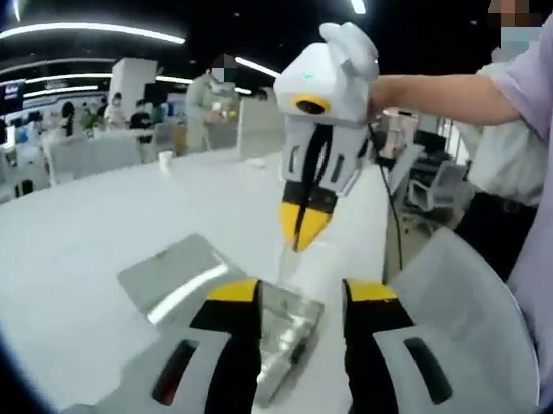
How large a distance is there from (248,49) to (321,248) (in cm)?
499.2

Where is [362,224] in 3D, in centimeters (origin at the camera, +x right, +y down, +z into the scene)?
(25.2, 5.5, 60.0)

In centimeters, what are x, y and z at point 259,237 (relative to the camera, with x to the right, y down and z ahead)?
(-4.0, 7.2, 49.8)

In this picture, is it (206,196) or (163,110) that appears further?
(163,110)

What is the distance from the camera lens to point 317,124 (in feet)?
0.622

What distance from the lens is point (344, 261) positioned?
43.0 centimetres

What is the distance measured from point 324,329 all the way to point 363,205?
1.895 ft

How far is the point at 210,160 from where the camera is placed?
4.072 feet

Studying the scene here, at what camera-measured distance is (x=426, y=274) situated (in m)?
0.260

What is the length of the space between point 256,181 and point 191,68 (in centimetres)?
543.7

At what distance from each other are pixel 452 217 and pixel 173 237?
2.802 m

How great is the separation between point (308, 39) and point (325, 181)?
172.19 inches

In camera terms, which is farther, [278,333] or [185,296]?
[185,296]

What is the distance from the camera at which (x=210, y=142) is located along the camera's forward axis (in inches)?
59.57

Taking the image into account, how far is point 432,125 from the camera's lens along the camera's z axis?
4552 millimetres

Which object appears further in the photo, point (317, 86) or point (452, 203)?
point (452, 203)

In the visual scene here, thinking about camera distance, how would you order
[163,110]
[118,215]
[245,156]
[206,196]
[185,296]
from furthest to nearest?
[163,110], [245,156], [206,196], [118,215], [185,296]

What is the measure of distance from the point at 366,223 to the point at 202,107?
147.2 centimetres

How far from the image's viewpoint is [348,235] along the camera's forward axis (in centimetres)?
53.2

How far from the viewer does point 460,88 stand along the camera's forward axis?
171 millimetres

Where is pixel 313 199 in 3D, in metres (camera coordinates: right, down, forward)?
(0.034, -0.007, 0.196)

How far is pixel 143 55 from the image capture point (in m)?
3.423

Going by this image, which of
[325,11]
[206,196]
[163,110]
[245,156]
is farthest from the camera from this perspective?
[163,110]
